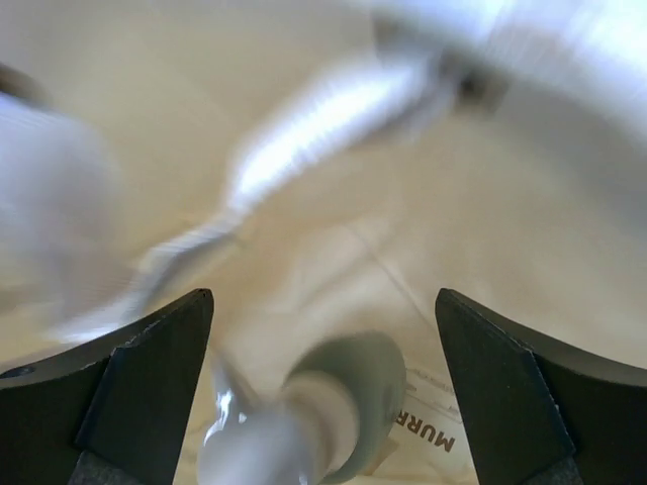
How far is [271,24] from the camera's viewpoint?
45.9 cm

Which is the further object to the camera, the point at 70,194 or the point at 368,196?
the point at 70,194

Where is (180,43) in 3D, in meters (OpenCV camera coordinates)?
(-0.218, -0.301, 0.581)

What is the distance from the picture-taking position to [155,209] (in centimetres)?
48.1

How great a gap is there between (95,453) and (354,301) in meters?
0.33

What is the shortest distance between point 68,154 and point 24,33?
168 millimetres

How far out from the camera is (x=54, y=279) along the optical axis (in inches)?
17.09

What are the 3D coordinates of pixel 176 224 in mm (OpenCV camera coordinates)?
(-181, -26, 473)

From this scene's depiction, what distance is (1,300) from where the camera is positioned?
0.42 meters

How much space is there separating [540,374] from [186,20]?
65.0 centimetres

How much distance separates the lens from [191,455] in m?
0.36

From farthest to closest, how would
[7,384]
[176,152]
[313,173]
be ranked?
[176,152], [313,173], [7,384]

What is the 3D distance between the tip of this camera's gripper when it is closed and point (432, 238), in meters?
0.27

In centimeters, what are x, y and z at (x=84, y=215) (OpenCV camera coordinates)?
(-29.3, -3.8, 47.3)

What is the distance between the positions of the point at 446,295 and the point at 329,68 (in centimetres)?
36.9

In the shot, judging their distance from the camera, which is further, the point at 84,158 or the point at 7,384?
the point at 84,158

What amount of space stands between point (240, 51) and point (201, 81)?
0.08 m

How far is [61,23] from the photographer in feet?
1.75

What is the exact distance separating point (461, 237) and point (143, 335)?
1.100ft

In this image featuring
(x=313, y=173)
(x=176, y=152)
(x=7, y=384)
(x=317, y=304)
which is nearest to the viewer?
(x=7, y=384)

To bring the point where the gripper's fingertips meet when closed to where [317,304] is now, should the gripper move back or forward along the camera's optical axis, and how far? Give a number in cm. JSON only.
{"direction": "forward", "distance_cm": 24.9}

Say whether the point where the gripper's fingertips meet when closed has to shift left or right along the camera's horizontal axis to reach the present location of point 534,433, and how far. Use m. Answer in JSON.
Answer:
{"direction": "right", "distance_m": 0.044}

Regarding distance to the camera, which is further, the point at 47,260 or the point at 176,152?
the point at 176,152

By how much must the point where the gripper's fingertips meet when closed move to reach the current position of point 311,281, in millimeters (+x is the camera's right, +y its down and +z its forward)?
(-14, 16, 260)

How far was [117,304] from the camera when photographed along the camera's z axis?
424 millimetres

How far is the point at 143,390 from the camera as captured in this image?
96 millimetres

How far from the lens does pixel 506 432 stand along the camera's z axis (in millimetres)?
92
